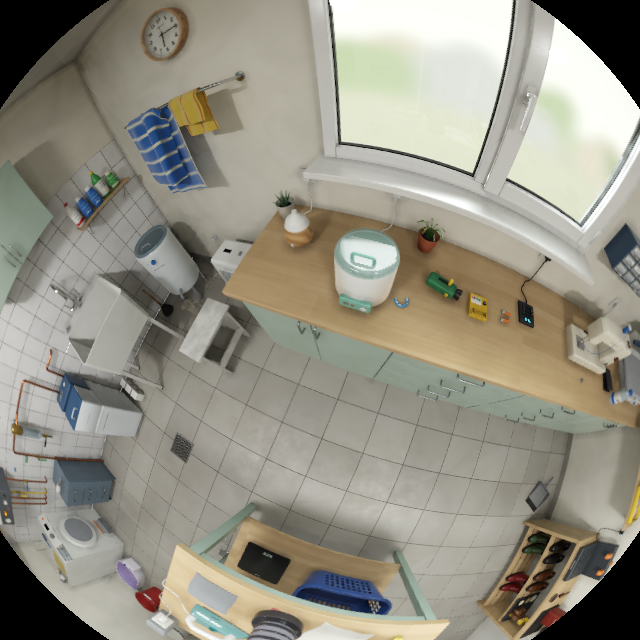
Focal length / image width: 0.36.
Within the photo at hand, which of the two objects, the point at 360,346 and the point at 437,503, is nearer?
the point at 360,346

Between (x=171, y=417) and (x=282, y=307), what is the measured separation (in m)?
1.570

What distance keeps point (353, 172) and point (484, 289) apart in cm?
74.1

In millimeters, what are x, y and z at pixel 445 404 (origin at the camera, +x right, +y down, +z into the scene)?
(925, 623, 1452)

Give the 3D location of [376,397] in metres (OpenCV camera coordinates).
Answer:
(0.398, 0.546, 1.534)

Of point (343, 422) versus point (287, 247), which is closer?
point (287, 247)

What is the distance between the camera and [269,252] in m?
1.013

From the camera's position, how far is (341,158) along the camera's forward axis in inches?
29.22

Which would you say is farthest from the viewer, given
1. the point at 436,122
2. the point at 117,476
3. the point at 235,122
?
the point at 117,476

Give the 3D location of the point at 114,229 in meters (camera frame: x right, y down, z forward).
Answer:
(-1.671, -0.736, 1.246)

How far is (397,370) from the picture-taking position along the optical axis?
1.121 m

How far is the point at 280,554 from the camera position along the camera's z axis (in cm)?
91.4

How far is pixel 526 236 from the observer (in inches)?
20.85

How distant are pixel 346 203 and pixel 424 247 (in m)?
0.432

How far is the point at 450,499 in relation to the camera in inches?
44.64

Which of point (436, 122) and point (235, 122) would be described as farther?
point (235, 122)

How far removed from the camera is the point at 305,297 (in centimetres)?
89.5

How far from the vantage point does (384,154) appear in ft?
2.167

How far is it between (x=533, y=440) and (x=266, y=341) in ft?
8.184

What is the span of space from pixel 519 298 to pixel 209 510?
2447 mm

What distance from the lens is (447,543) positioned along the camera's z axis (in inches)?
37.73

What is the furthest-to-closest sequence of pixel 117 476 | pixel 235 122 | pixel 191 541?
pixel 117 476
pixel 191 541
pixel 235 122

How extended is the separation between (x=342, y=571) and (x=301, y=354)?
1.631 m
